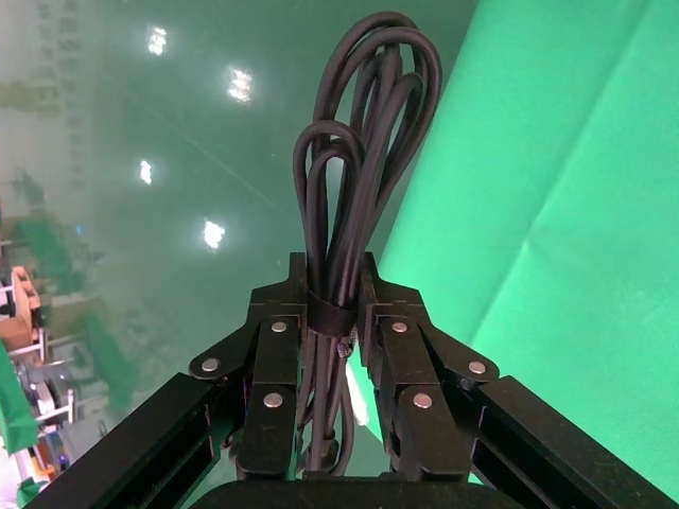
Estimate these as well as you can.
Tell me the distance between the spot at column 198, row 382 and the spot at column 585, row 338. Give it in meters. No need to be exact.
As the crow flies, the spot at column 198, row 382 to the spot at column 585, row 338 is 0.34 m.
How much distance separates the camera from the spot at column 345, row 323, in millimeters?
The spot at column 345, row 323 sits 150 mm from the camera.
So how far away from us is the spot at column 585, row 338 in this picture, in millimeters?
Measured from the camera, the spot at column 585, row 338 is 358 mm away.
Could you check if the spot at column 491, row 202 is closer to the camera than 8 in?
nope
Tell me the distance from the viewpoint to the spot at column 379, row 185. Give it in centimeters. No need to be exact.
Measured from the camera, the spot at column 379, row 185 is 14 cm away.
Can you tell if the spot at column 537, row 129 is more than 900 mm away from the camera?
nope
